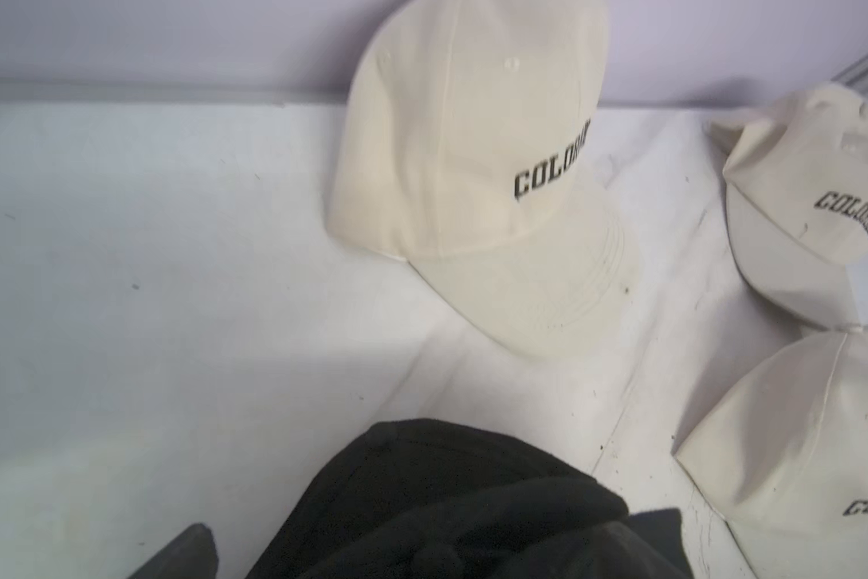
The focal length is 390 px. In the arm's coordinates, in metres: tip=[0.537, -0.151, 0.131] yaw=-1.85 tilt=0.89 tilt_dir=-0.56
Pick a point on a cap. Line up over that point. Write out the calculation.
Cap: pixel (466, 191)
Going straight down, the gripper lands at: (347, 520)
Error right in the picture: about 0.056 m
Error up in the picture: about 0.164 m
Picture right, in the arm's axes = (cos(yaw), sin(yaw)) = (cos(-1.85), sin(-1.85)) = (-0.276, -0.961)
Picture up, in the arm's axes = (-sin(yaw), cos(yaw)) = (0.961, -0.276)
Move = error right * picture right + error up * picture up = 0.056 * (-0.276, -0.961) + 0.164 * (0.961, -0.276) = (0.142, -0.099) m
Goal = tip + move = (0.537, -0.151) + (0.142, -0.099) = (0.679, -0.250) m
Distance to move = sqrt(0.142^2 + (-0.099)^2) = 0.173 m
Lined up before moving (within 0.02 m)? 0.173 >= 0.02, so no
